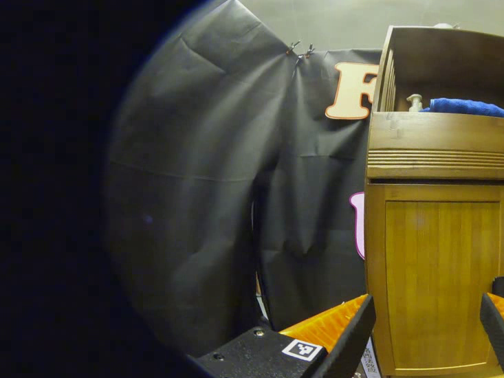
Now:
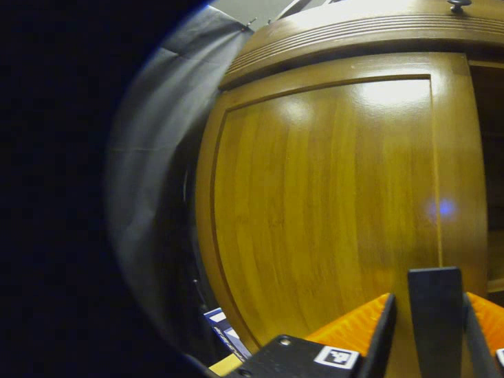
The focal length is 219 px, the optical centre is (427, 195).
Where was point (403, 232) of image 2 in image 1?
[487, 264]
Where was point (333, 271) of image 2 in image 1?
[459, 279]
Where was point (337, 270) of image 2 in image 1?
[461, 279]
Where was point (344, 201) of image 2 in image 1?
[467, 253]
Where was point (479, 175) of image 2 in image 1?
out of view
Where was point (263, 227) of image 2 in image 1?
[426, 264]
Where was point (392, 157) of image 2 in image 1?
[486, 237]
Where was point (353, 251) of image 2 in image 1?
[468, 271]
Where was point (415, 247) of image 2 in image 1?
[491, 268]
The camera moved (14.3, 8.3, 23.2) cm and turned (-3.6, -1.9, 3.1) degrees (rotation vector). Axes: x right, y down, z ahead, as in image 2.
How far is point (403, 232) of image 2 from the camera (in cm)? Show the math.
In image 1: (487, 264)
Lens distortion: too large to triangulate
Depth ≈ 13.9 cm
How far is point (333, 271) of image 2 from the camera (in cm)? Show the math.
In image 1: (459, 279)
Lens distortion: too large to triangulate
Depth ≈ 13.6 cm
